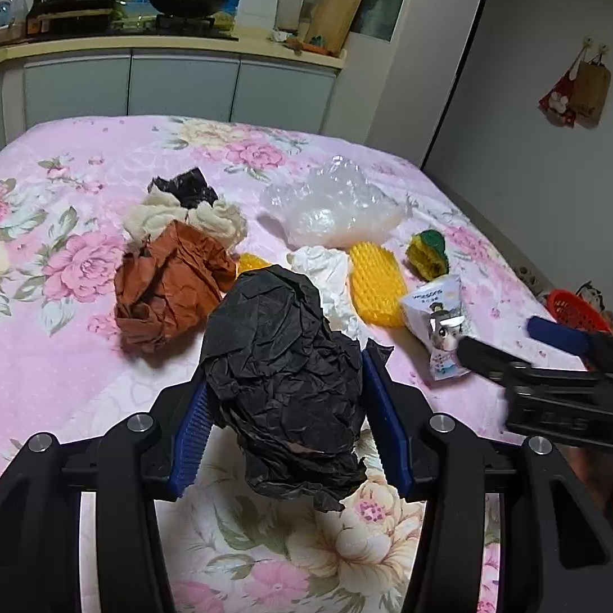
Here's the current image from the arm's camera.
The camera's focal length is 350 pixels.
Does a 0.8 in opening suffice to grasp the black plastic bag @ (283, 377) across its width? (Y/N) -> N.
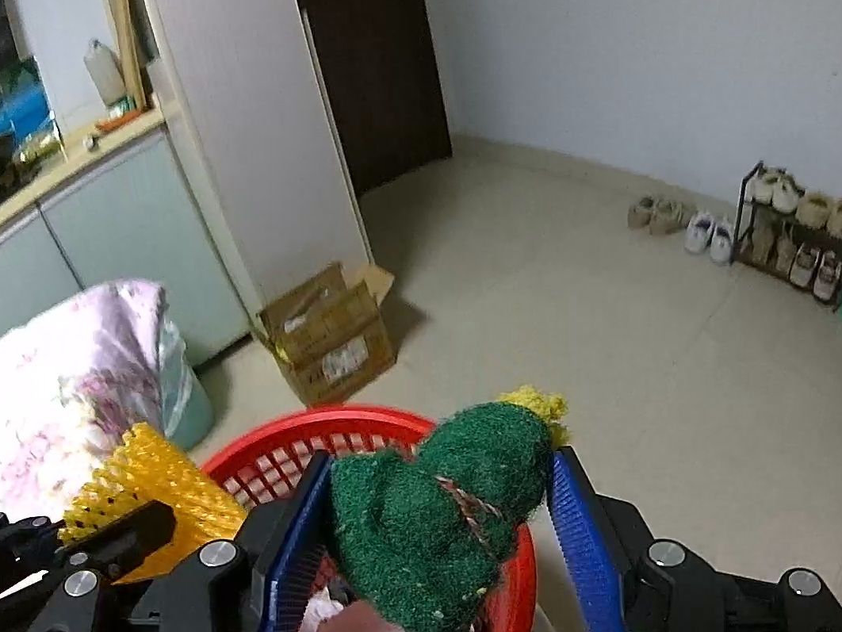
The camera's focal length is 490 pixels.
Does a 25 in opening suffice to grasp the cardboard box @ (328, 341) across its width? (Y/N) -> Y.
